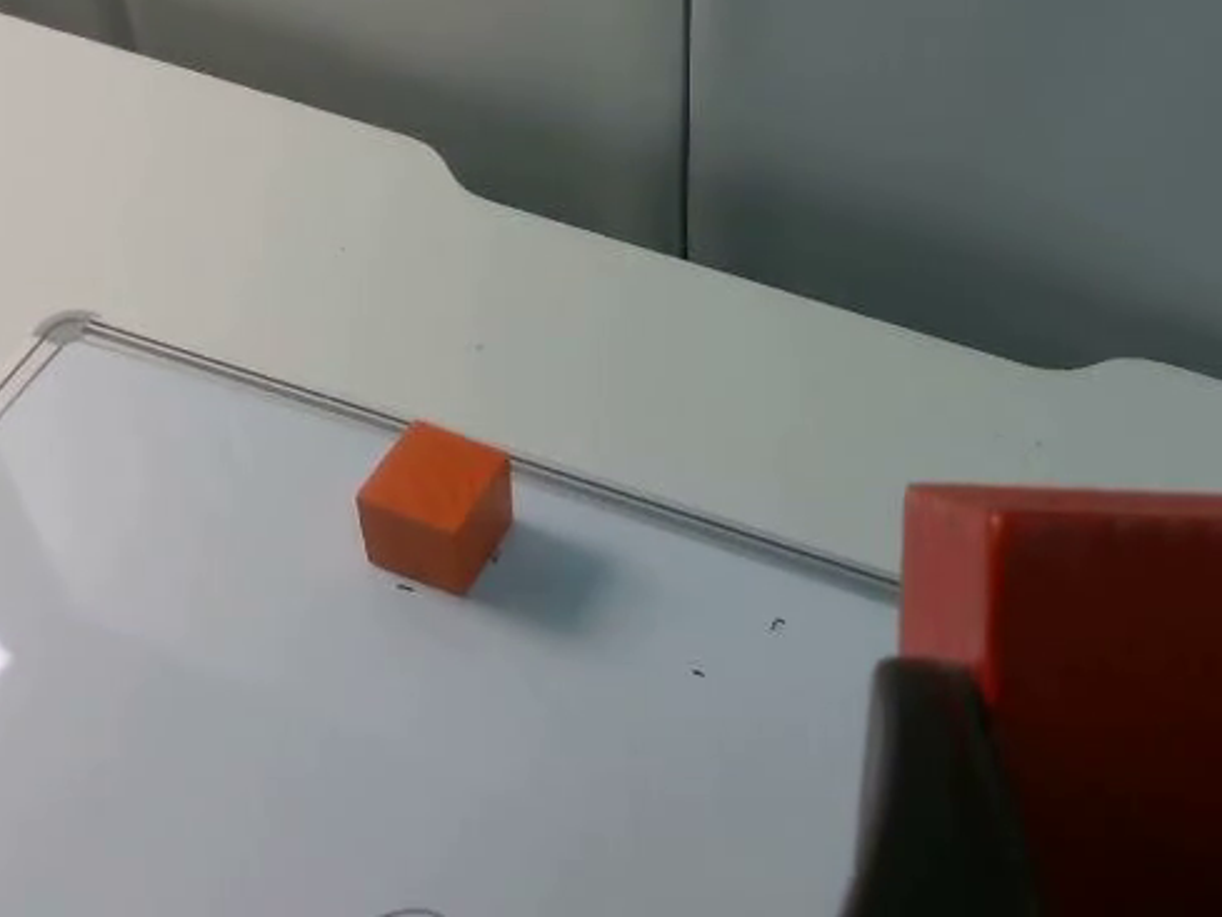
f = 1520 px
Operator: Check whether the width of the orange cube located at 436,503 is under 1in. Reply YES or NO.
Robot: NO
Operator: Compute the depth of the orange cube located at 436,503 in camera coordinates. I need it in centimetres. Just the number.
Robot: 65.0
